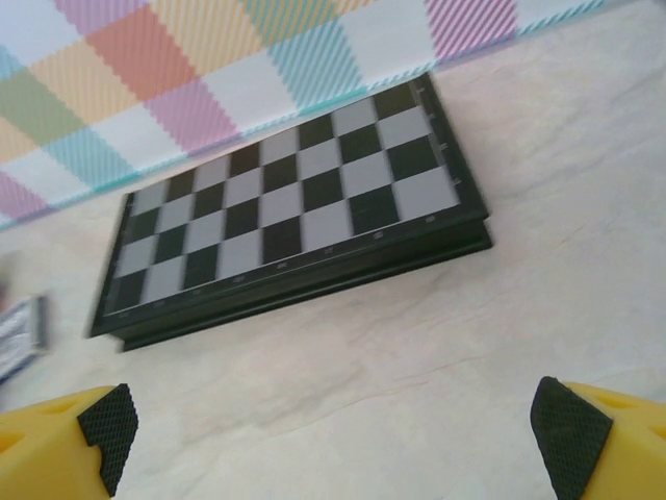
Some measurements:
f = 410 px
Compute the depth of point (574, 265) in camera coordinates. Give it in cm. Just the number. 27.7
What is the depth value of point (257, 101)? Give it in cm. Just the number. 50.3
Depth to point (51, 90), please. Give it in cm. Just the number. 48.5
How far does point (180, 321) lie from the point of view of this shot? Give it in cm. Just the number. 36.1
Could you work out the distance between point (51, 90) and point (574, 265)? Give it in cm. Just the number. 57.8
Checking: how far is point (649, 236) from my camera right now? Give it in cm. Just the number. 26.8
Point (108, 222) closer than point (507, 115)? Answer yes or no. no
